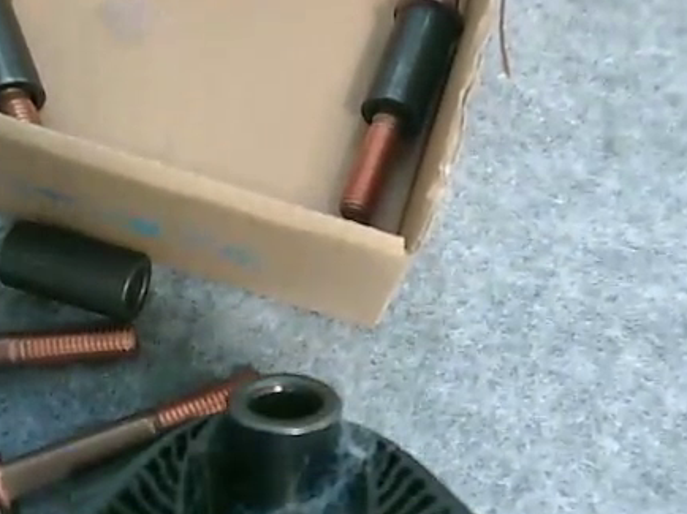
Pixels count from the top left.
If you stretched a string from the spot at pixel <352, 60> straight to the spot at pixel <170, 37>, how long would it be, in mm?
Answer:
56
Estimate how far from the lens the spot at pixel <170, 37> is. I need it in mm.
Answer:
222
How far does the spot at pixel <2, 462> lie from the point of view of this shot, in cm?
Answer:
16.3
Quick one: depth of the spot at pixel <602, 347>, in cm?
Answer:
19.5
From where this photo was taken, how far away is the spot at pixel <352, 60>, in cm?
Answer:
22.4
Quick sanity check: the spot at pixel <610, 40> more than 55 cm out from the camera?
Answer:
nope
